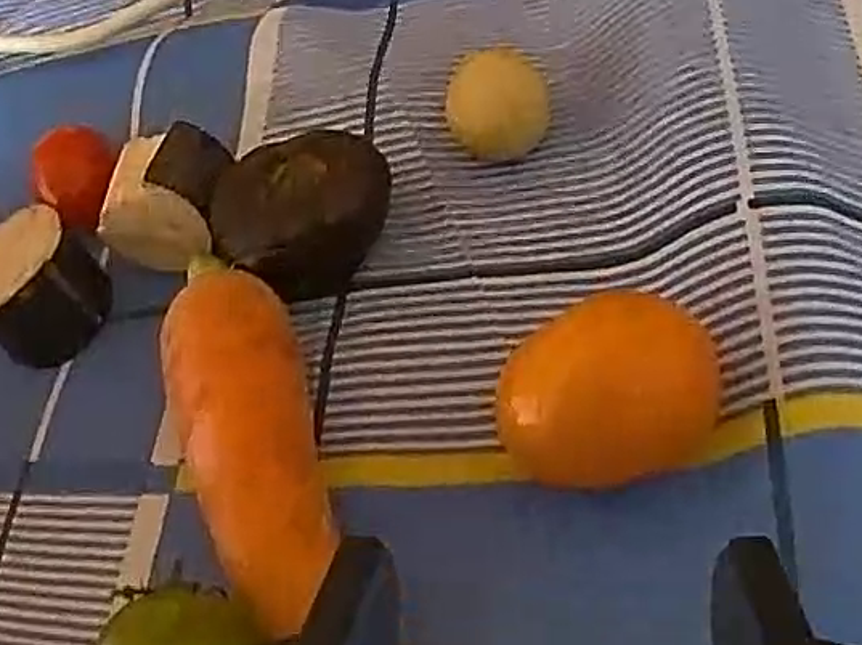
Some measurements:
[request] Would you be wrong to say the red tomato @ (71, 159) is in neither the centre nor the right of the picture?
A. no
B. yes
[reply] A. no
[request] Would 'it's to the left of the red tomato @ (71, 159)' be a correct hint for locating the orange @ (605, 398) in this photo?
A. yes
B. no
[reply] B. no
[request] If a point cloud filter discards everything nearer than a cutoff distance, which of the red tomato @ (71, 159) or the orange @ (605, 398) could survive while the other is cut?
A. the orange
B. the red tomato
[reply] B. the red tomato
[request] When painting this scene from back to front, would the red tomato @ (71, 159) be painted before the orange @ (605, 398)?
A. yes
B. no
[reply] A. yes
